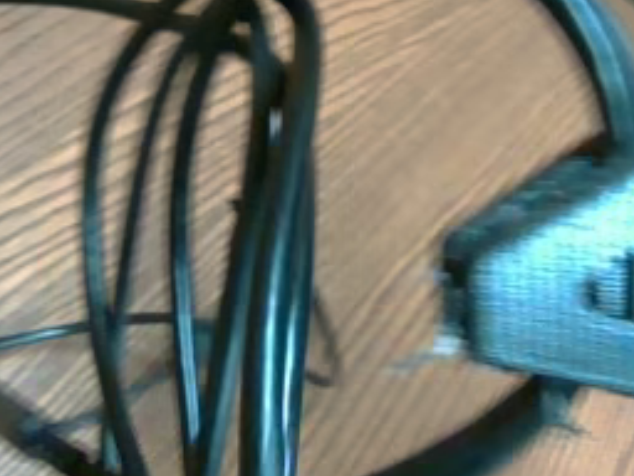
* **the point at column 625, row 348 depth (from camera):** 0.106 m
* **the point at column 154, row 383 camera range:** 0.370 m
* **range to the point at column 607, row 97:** 0.110 m
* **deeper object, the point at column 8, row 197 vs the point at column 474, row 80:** The point at column 474, row 80
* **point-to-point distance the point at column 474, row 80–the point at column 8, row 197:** 0.373 m
